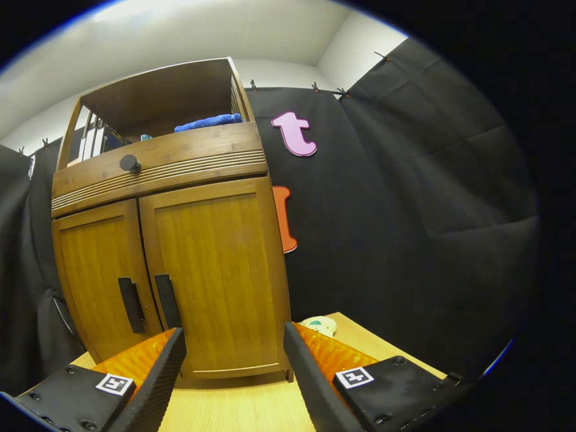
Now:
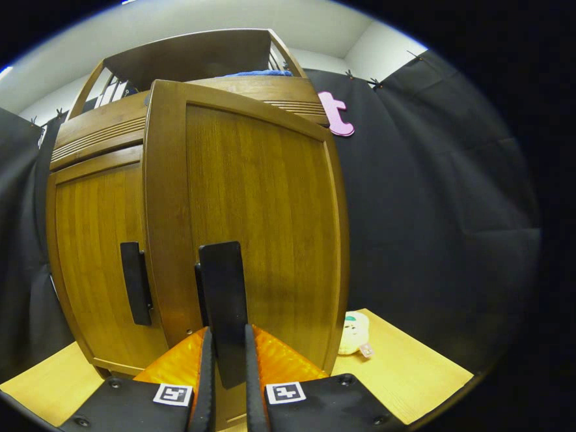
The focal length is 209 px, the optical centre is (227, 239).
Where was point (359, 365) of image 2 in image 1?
hidden
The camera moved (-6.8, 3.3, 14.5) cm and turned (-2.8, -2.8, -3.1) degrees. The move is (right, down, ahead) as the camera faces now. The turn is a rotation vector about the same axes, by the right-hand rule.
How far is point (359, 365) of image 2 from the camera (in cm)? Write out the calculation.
Same point in image 1: hidden, so can't triangulate
Depth by eye ≈ 27.4 cm
